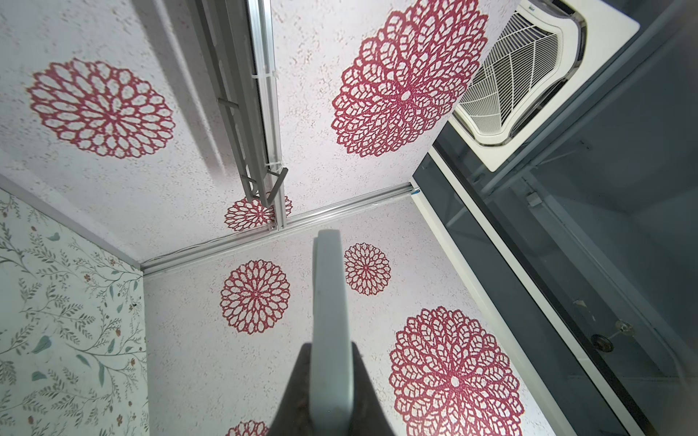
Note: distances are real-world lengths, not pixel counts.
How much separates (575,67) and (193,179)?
186.7cm

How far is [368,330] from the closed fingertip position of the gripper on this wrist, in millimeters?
705

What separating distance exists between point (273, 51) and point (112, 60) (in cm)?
21.8

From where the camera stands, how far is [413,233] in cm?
90.4

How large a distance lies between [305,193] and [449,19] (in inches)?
20.07

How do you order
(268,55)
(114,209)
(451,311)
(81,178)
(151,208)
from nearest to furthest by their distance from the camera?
(268,55) → (81,178) → (114,209) → (151,208) → (451,311)

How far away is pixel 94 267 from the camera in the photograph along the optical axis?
0.50 metres

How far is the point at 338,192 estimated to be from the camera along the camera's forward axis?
83.0 centimetres

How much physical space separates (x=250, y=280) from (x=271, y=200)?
1.130 feet

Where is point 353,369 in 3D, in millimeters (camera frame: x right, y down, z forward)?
(7, 41, 69)

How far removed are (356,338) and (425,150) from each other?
0.60m

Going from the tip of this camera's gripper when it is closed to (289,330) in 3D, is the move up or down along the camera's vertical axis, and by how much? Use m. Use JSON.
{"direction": "down", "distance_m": 0.260}

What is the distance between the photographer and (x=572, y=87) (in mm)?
1307

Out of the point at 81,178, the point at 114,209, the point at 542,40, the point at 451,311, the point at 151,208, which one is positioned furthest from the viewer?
the point at 542,40

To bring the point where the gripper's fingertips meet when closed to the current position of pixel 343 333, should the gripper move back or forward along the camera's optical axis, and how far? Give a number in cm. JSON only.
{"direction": "back", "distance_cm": 2.1}

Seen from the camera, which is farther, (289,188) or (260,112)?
(289,188)

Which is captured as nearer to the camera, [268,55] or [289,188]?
[268,55]

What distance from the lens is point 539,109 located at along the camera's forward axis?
1.48 metres

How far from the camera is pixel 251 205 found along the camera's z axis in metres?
0.71

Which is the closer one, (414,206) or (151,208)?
(151,208)

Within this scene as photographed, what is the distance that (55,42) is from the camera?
0.30 metres

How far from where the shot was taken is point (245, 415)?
614mm

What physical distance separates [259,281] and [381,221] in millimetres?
469

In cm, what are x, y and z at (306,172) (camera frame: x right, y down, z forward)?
(-6.1, -11.4, 67.7)

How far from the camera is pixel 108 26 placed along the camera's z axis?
30.6cm

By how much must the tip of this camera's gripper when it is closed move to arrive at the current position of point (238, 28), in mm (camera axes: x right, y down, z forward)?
(-115, -278, 223)

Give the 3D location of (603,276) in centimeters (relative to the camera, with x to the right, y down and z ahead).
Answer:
(194.4, 39.8, 172.4)
